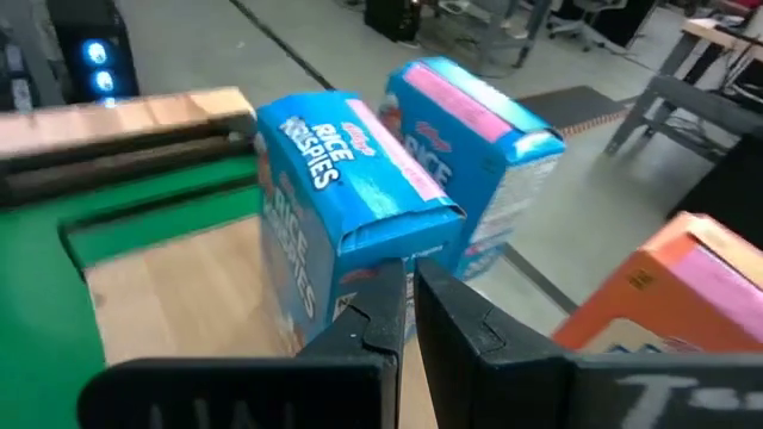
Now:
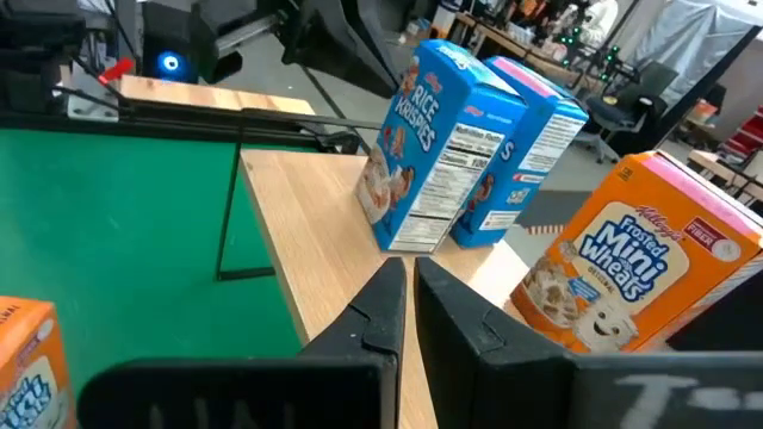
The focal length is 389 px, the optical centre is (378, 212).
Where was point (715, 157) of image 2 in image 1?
[712, 23]
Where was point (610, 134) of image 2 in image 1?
[594, 15]
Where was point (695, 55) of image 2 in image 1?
out of view
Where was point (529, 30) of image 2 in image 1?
out of view
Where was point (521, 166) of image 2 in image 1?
[477, 236]
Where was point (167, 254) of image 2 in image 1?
[79, 368]
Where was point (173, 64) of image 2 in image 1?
[101, 57]
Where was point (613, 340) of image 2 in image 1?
out of view
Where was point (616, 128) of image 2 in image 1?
[600, 7]
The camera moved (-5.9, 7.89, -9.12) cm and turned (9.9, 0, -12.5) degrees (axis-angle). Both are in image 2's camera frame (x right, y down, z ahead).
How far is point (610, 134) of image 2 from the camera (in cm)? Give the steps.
Match in image 1: (594, 15)
Lens distortion: small
Corrected for the turn = (594, 15) rotated by (-9.9, 0, 12.5) degrees = (610, 140)
Disparity in y = 140 - 134 = 6 px, too small to triangulate
Depth ~ 395.5 cm
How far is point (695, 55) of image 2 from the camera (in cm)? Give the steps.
Match in image 1: out of view, so can't triangulate
Depth ~ 352.1 cm
